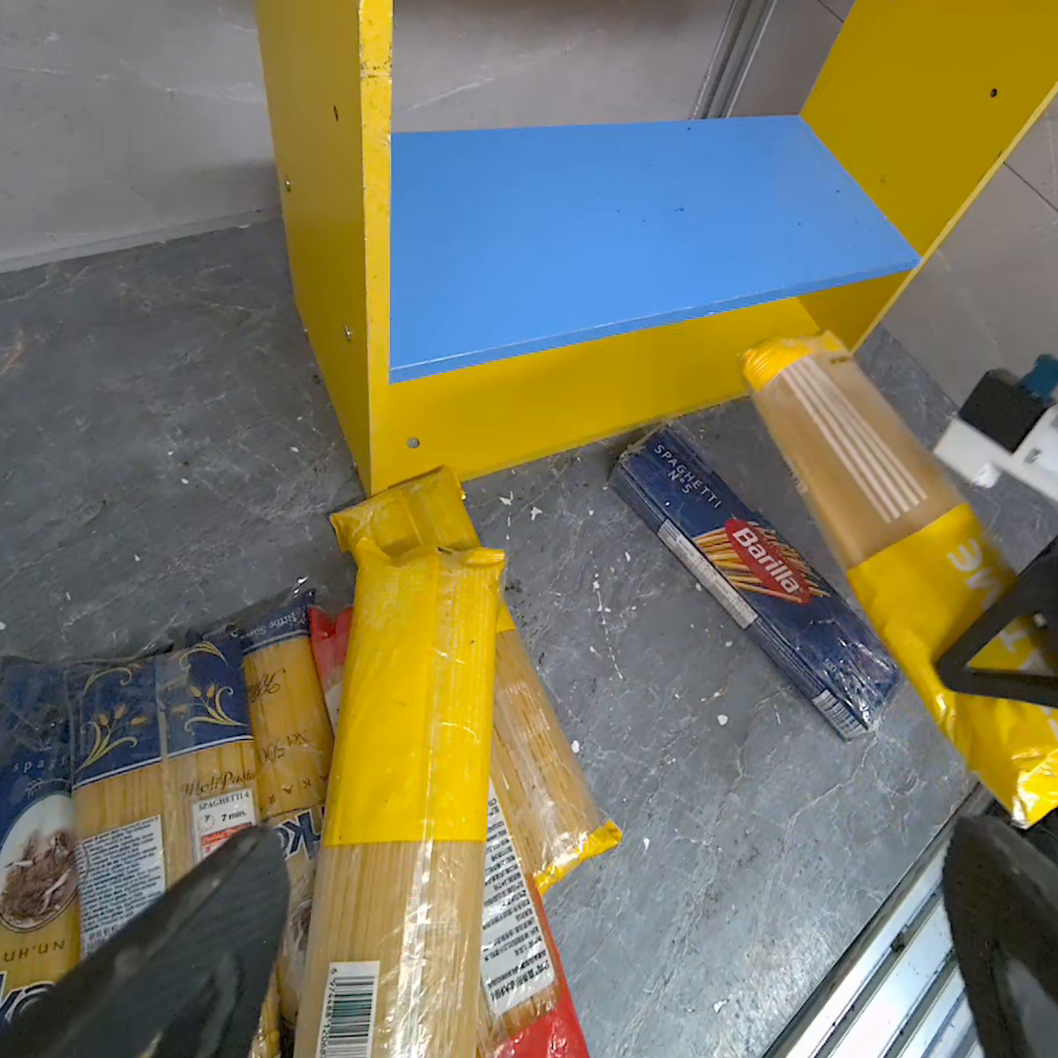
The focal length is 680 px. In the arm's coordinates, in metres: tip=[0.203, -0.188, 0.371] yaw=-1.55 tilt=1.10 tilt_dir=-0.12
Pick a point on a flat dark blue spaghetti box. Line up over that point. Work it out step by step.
Flat dark blue spaghetti box: pixel (752, 574)
Where the gripper would land: (454, 964)
Gap right in the image: about 0.195 m
Gap up in the image: about 0.229 m
Image right, in the arm's axes = (cos(yaw), sin(yaw)) = (cos(-1.55), sin(-1.55)) = (0.021, -1.000)
Image up, in the arm's axes = (-sin(yaw), cos(yaw)) = (1.000, 0.021)
Move = gap right * image right + gap up * image up = 0.195 * (0.021, -1.000) + 0.229 * (1.000, 0.021) = (0.233, -0.190) m
Goal = tip + move = (0.203, -0.188) + (0.233, -0.190) = (0.436, -0.378) m
Distance to move = sqrt(0.233^2 + (-0.190)^2) = 0.301 m
Lined up already (within 0.02 m)? 0.301 >= 0.02, so no
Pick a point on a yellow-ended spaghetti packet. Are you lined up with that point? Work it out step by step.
Yellow-ended spaghetti packet: pixel (860, 457)
Where the gripper would land: (454, 964)
Gap right in the image: about 0.189 m
Gap up in the image: about 0.217 m
Image right, in the arm's axes = (cos(yaw), sin(yaw)) = (cos(-1.55), sin(-1.55)) = (0.021, -1.000)
Image up, in the arm's axes = (-sin(yaw), cos(yaw)) = (1.000, 0.021)
Move = gap right * image right + gap up * image up = 0.189 * (0.021, -1.000) + 0.217 * (1.000, 0.021) = (0.221, -0.184) m
Goal = tip + move = (0.203, -0.188) + (0.221, -0.184) = (0.424, -0.372) m
Distance to move = sqrt(0.221^2 + (-0.184)^2) = 0.288 m
Lined up (within 0.02 m)? 0.288 >= 0.02, so no
